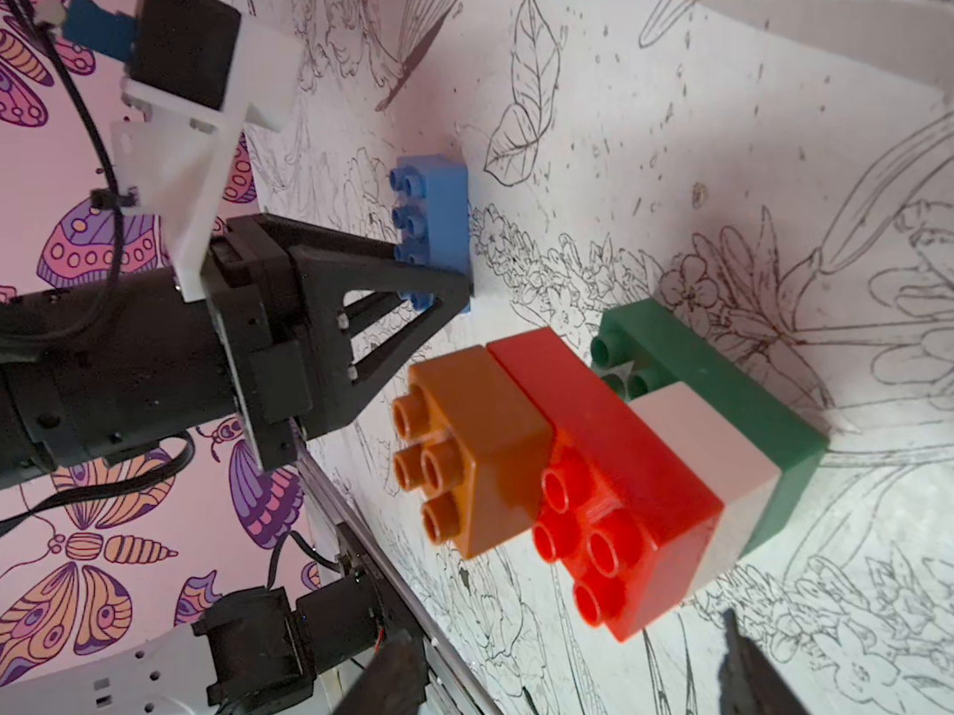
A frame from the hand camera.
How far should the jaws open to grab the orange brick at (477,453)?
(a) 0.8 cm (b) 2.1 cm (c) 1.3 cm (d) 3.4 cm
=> d
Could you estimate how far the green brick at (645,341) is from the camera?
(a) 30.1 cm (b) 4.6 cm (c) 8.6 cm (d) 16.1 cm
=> d
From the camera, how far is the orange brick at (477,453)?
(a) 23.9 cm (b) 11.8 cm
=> b
